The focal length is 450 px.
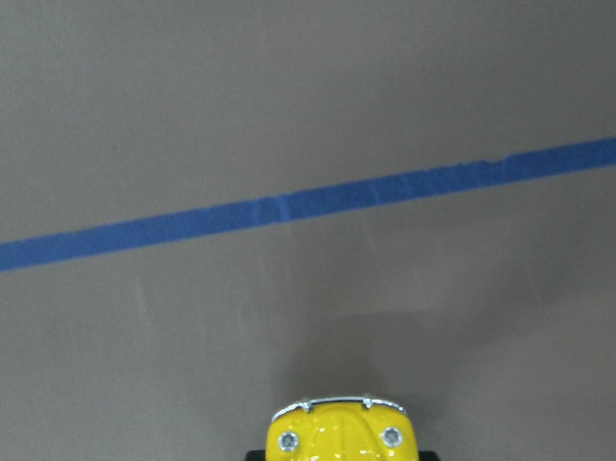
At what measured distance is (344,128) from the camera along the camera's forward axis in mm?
166

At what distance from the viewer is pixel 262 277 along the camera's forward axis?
0.169 meters

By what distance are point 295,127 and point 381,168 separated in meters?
0.035

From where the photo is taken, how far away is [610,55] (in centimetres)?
16.7

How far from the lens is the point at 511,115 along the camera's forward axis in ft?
0.549

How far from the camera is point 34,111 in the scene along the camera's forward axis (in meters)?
0.164

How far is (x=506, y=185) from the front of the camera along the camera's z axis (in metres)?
0.169

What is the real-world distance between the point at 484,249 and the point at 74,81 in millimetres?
162

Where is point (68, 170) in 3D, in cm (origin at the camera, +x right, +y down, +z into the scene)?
(-8.7, -2.2, 16.5)

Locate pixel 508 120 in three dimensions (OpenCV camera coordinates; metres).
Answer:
(0.074, -0.041, 0.168)

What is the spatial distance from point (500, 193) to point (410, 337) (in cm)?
6.4

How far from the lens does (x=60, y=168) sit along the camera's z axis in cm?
16.5

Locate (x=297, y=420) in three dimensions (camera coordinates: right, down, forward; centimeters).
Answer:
(-0.3, 5.6, 13.4)

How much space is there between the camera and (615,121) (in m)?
0.168

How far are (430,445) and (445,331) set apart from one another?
0.045m

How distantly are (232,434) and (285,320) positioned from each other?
4.8cm

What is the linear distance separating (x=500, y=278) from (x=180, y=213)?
0.400ft

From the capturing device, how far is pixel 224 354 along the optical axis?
6.69 inches
